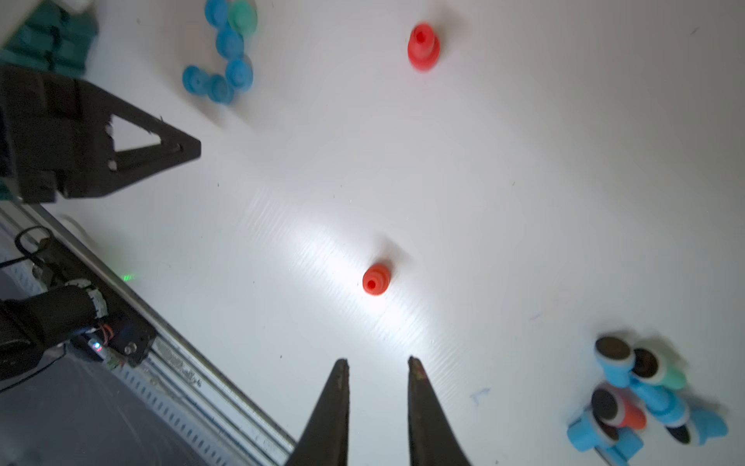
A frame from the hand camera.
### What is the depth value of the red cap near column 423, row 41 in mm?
194mm

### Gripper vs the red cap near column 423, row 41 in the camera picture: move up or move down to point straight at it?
up

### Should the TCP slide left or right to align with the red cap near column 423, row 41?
right

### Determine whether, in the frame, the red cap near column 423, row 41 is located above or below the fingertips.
above

